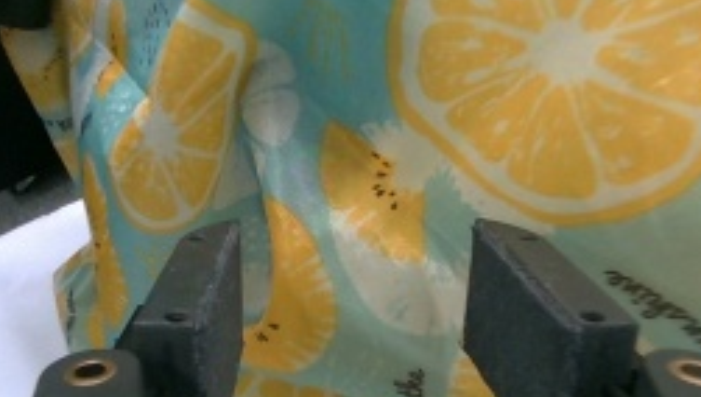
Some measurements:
Estimate how far from the lens the spot at (15, 121) is. Round it.
124 centimeters.
Estimate how far from the lens the spot at (224, 286) is. Round it.
9 centimeters.
Estimate how far from the lens the spot at (180, 99) is. Round it.
15 centimeters.
Estimate how far from the lens the spot at (361, 51) is. Round it.
13 centimeters.
